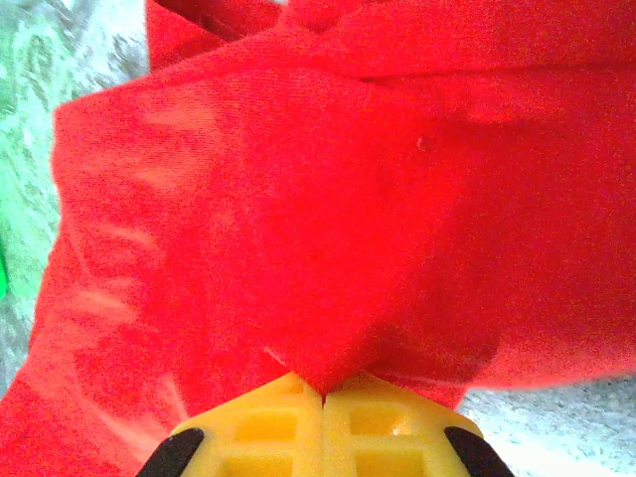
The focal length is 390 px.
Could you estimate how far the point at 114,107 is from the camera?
0.144m

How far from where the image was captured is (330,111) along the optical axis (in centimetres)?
10.0

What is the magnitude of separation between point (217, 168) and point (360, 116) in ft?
0.179

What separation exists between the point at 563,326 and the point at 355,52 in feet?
0.259

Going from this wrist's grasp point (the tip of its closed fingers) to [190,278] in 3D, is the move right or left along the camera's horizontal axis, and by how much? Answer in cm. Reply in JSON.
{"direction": "left", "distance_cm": 4.9}

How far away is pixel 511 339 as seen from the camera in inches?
3.36

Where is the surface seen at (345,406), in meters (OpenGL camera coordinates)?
(0.005, -0.031, -0.071)

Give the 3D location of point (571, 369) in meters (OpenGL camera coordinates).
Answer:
(0.054, -0.028, -0.082)

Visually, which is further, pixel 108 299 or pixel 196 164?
pixel 108 299

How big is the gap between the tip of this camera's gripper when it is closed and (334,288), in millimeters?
25

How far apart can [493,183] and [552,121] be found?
0.052 ft

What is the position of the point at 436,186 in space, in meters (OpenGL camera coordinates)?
(0.027, 0.012, -0.090)

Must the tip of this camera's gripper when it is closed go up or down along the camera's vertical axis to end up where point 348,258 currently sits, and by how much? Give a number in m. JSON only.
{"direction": "up", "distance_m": 0.030}

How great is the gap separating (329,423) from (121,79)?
0.194 m

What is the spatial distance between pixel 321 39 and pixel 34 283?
15.40 inches

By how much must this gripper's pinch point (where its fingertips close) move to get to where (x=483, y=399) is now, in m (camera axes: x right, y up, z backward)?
(0.041, -0.006, -0.005)

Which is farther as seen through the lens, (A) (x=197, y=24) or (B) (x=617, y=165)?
(A) (x=197, y=24)

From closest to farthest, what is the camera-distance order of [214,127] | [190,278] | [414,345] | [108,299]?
1. [414,345]
2. [214,127]
3. [190,278]
4. [108,299]

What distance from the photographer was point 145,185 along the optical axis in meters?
0.149

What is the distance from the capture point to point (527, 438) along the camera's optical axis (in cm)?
9.3

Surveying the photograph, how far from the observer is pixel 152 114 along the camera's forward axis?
13.7cm

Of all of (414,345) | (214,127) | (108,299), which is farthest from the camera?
(108,299)

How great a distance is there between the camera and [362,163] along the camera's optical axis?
0.098 m

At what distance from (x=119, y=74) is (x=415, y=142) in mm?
168

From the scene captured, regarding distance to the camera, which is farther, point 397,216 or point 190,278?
point 190,278

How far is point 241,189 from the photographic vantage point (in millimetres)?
122

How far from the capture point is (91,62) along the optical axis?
0.682 ft
